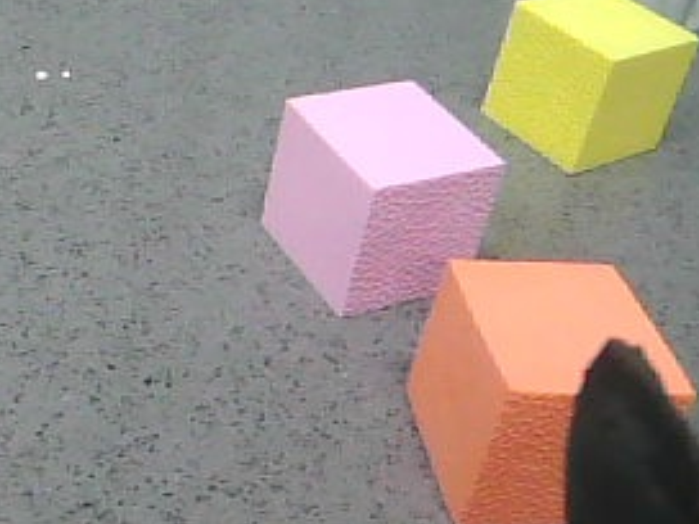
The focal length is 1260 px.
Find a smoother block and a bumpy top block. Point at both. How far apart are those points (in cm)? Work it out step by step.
Smoother block: pixel (381, 196), depth: about 43.3 cm
Bumpy top block: pixel (592, 68), depth: about 54.5 cm
Offset across the image: about 12.0 cm
Depth offset = 54.5 - 43.3 = 11.2 cm
Straight-line distance = sqrt(offset across the image^2 + depth offset^2) = sqrt(12.0^2 + 11.2^2) = 16.4 cm
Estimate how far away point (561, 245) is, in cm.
52.5
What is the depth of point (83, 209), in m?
0.493
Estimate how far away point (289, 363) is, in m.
0.438
